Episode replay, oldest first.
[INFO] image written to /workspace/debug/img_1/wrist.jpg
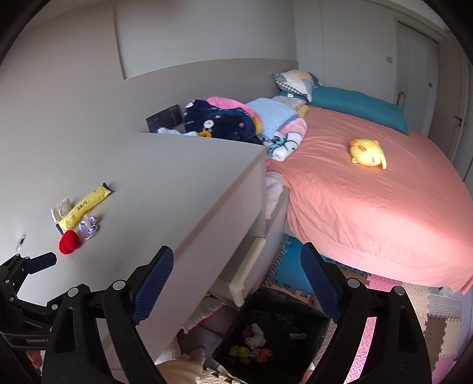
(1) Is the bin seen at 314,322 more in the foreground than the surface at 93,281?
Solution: nope
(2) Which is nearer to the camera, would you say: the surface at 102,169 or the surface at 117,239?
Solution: the surface at 117,239
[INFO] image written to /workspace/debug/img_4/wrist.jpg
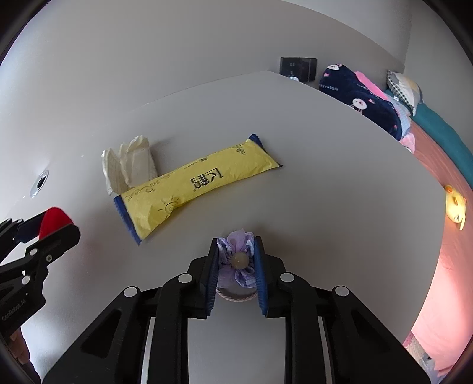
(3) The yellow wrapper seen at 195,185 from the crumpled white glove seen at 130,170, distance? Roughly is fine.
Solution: 0.07 m
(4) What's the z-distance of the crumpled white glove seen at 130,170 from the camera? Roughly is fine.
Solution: 0.15 m
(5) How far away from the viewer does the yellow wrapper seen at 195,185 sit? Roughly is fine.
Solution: 0.13 m
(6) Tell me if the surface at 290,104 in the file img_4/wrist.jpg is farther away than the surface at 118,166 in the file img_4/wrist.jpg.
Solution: yep
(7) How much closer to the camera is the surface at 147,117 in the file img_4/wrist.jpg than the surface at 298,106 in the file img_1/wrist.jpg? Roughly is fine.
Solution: 1.00 m
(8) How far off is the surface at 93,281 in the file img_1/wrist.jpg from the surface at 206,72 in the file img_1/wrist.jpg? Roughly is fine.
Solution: 0.95 m
